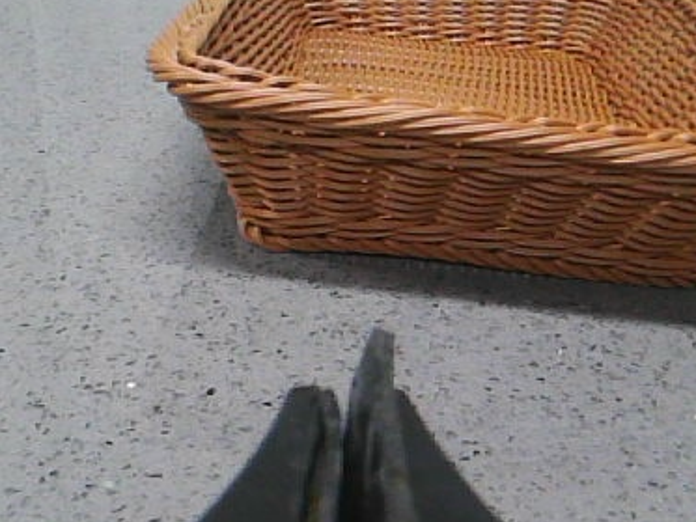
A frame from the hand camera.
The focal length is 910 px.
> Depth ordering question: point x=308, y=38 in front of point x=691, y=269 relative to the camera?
no
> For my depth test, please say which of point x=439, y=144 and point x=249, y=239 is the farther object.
Point x=249, y=239 is the more distant one.
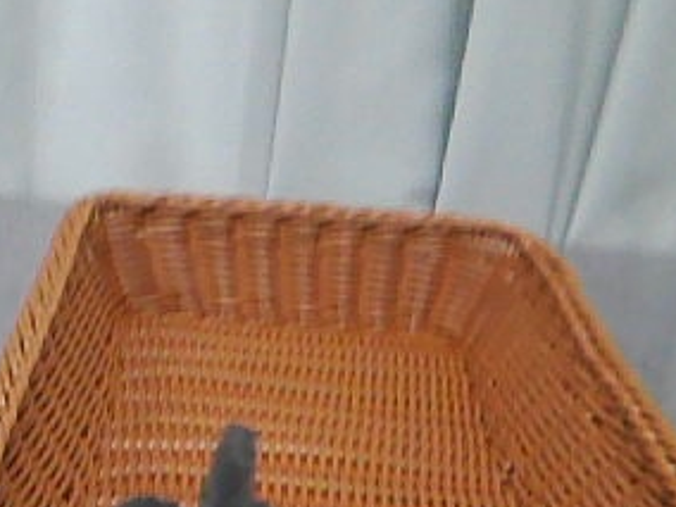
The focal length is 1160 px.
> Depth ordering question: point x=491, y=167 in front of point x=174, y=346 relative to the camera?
no
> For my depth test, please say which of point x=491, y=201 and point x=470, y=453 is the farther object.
Point x=491, y=201 is the more distant one.
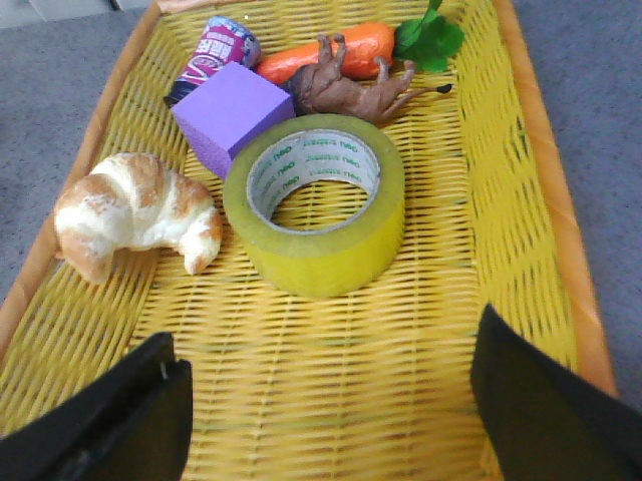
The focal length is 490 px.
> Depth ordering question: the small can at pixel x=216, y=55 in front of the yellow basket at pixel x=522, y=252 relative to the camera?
no
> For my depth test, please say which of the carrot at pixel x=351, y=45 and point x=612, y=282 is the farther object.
The carrot at pixel x=351, y=45 is the more distant one.
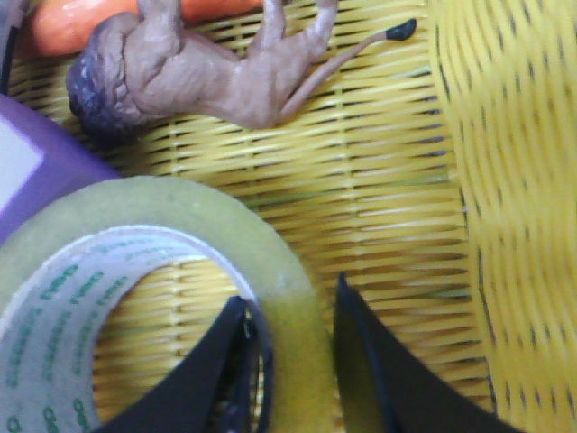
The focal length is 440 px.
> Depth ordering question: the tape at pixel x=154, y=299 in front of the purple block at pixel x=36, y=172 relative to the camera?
no
